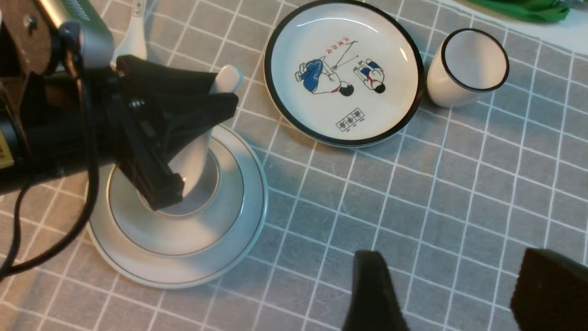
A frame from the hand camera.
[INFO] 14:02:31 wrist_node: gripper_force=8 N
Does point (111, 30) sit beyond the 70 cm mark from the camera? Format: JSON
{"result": false}
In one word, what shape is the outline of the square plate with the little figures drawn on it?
Round
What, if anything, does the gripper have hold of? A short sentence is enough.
It seems to be holding a smooth white object.
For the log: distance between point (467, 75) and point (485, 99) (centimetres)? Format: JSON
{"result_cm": 7.0}
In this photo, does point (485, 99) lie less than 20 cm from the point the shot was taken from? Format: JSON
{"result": false}
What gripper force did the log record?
8 N
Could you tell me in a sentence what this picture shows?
A black robot gripper reaches over pale stacked dishes on a grey surface with a grid of light lines, near a plate decorated with drawn figures and a small white cup.
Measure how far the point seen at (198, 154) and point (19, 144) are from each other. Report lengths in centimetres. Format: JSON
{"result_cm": 13.4}
